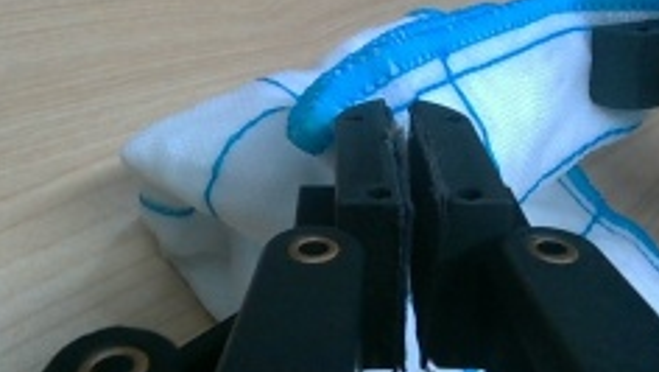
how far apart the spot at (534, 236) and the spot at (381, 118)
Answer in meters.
0.033 metres
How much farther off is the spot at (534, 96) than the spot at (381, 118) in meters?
0.044 metres
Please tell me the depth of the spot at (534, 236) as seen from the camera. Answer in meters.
0.073 metres
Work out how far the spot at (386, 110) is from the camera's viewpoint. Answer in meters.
0.100 metres
